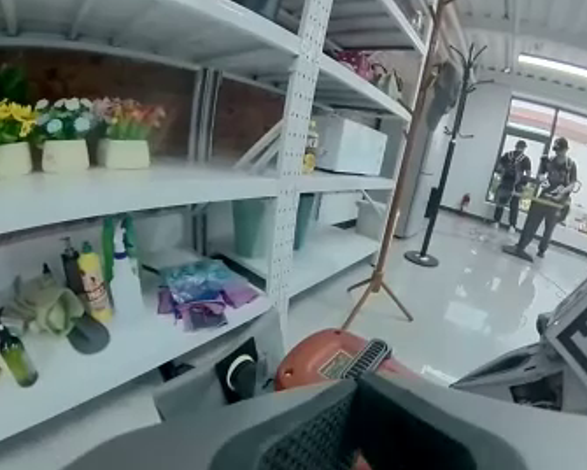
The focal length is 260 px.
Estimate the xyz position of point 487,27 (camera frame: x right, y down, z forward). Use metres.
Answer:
(2.221, -2.677, 2.252)

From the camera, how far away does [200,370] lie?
365 millimetres

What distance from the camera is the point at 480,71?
12.206 ft

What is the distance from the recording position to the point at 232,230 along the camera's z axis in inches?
59.53

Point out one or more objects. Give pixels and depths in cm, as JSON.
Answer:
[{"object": "vacuum cleaner", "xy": [318, 363], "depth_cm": 35.9}]

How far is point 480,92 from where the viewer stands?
3795 mm

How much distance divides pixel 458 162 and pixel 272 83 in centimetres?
433.7

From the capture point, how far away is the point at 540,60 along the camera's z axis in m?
2.110

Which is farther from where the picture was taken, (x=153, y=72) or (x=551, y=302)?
(x=551, y=302)

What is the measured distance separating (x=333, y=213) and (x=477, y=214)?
3.667 metres

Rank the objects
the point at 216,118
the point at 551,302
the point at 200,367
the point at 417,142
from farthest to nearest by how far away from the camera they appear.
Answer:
the point at 417,142
the point at 551,302
the point at 216,118
the point at 200,367

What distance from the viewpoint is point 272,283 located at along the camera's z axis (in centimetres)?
94.9

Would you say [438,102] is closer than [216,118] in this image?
Yes

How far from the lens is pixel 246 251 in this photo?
1242mm

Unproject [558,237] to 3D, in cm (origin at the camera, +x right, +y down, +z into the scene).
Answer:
(489.1, -2.7, 343.8)

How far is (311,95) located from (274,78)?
0.522m

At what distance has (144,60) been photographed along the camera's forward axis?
945 mm

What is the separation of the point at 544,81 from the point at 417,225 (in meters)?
4.167
